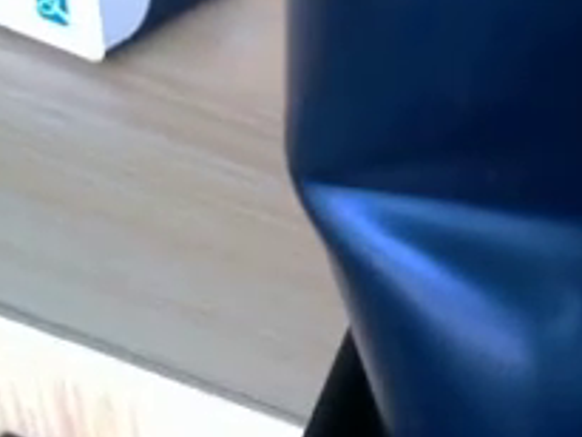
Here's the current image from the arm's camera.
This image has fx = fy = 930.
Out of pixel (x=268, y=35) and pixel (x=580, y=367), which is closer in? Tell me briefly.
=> The nearer one is pixel (x=580, y=367).
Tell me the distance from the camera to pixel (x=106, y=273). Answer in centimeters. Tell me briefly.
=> The camera is 36.9 centimeters from pixel (x=106, y=273).
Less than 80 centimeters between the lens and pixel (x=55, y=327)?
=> yep
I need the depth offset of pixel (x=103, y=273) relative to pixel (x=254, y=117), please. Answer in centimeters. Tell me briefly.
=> That's about -7.8 centimeters.
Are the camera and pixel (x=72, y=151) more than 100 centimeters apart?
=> nope
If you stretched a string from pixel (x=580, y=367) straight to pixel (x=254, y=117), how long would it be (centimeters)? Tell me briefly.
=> About 39.8 centimeters apart.
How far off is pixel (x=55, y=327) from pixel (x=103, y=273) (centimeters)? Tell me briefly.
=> I get 2.9 centimeters.
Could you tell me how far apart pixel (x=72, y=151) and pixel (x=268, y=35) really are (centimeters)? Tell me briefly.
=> About 12.9 centimeters apart.
